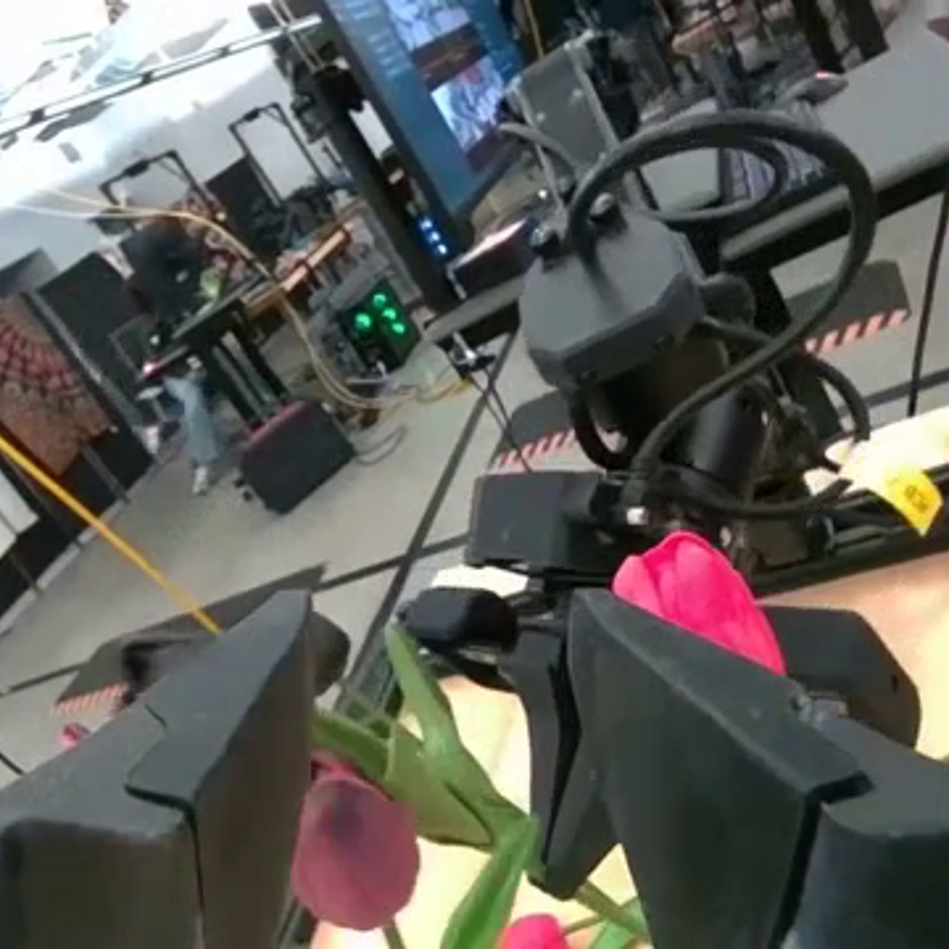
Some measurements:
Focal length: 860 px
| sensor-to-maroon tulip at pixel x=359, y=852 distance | 21 centimetres |
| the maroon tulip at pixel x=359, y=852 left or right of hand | left |
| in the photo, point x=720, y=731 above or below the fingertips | below |
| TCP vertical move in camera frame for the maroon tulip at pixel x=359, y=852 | down |
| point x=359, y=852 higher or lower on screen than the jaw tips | lower |
